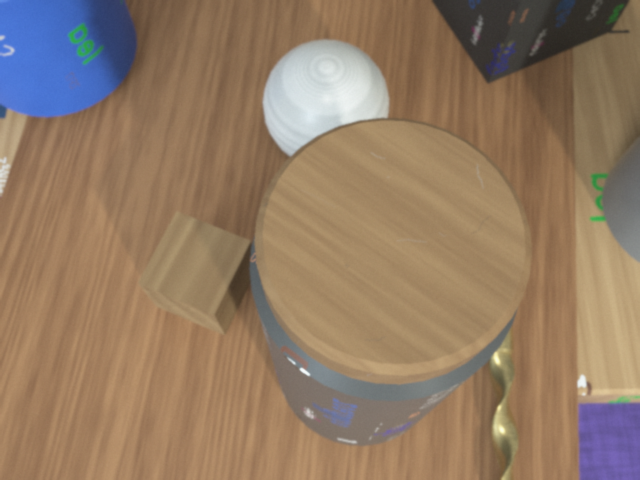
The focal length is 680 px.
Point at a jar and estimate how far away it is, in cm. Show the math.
Location: (385, 273)
Opposite edges: (259, 314), (529, 233)
Size in pixels = √((529 − 259)² + (314 − 233)²) = 282 px
True size ≈ 6.7 cm
Distance = focal length × true size ÷ size in pixels = 680 × 6.7 ÷ 282 = 16.2 cm
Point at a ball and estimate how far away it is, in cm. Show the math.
Location: (321, 92)
Opposite edges: (265, 113), (377, 67)
Size in pixels = √((377 − 265)² + (113 − 67)²) = 121 px
True size ≈ 5.2 cm
Distance = focal length × true size ÷ size in pixels = 680 × 5.2 ÷ 121 = 29.2 cm
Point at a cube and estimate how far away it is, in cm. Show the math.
Location: (199, 273)
Opposite edges: (154, 253), (245, 291)
Size in pixels = √((245 − 154)² + (291 − 253)²) = 99 px
True size ≈ 4.3 cm
Distance = focal length × true size ÷ size in pixels = 680 × 4.3 ÷ 99 = 29.5 cm
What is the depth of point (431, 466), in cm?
27.7
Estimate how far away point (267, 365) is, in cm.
29.2
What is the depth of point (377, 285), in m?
0.15
